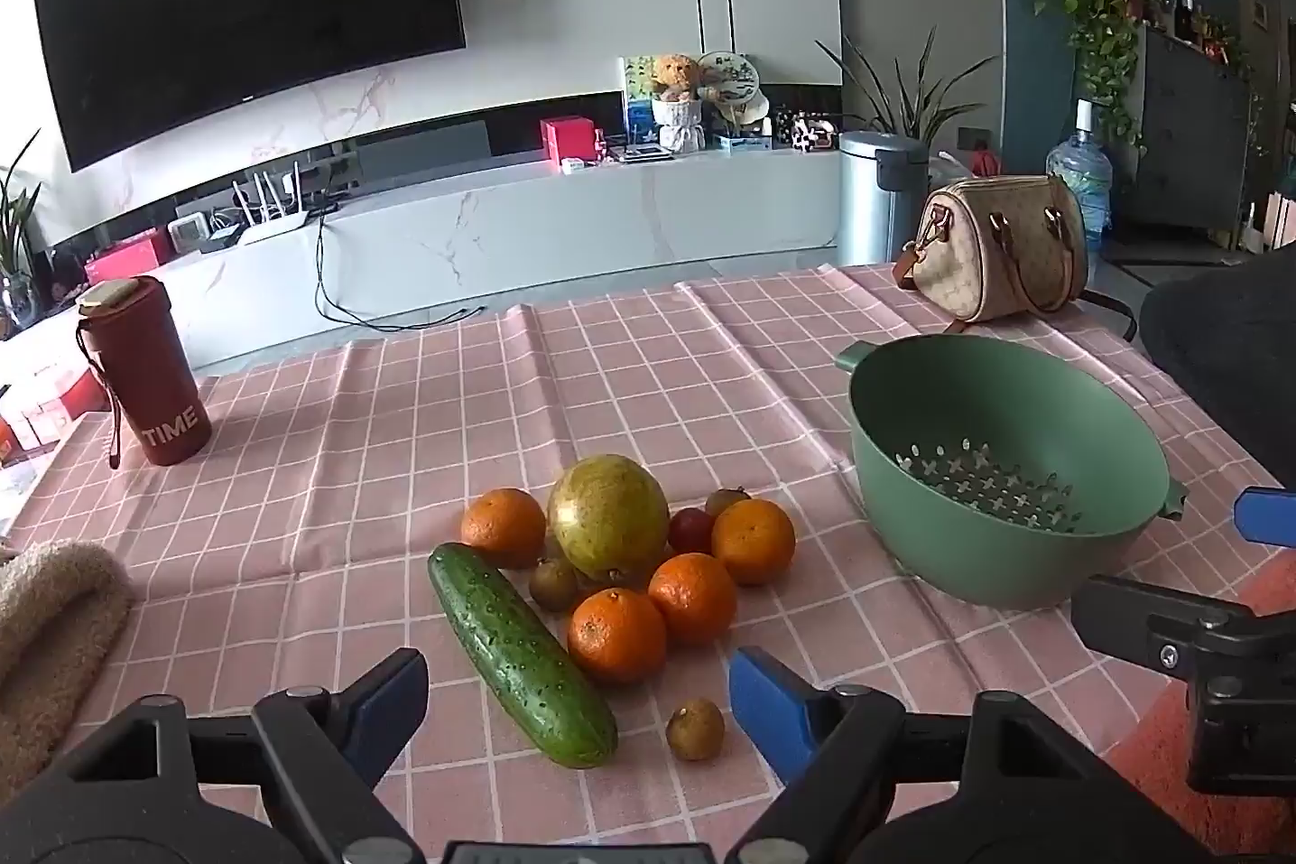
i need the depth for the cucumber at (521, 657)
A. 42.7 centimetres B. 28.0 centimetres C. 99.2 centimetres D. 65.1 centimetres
B
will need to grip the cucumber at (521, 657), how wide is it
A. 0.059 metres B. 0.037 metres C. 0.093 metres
B
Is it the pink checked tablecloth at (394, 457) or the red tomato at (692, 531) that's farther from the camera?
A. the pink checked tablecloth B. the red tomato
A
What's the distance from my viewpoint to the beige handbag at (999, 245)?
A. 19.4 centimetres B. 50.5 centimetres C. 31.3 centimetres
B
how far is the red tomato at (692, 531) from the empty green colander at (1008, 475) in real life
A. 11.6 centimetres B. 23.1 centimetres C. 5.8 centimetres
B
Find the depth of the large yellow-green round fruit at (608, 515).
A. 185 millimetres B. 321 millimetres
B
